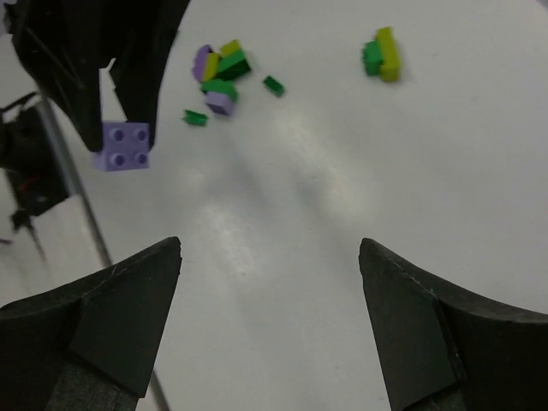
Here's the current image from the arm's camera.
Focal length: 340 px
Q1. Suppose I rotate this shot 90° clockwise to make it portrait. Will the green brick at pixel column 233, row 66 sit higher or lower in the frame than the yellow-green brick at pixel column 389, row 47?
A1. Higher

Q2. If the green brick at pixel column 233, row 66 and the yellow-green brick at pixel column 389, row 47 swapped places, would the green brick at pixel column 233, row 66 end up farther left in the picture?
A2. No

